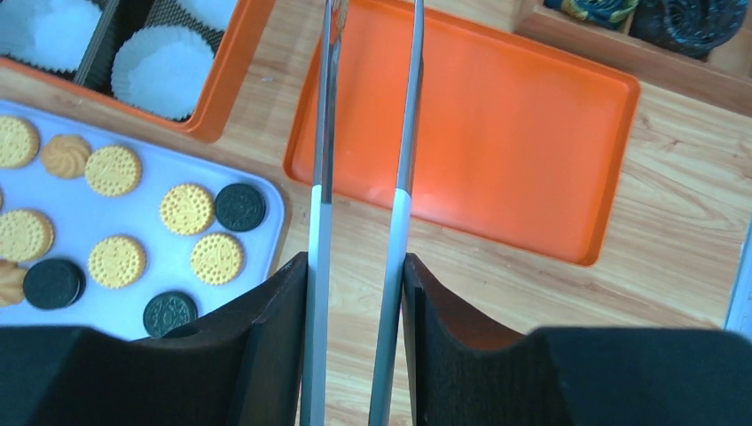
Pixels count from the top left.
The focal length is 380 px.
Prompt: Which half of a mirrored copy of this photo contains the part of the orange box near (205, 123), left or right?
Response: right

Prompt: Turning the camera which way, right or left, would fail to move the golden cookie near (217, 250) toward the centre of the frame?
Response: right

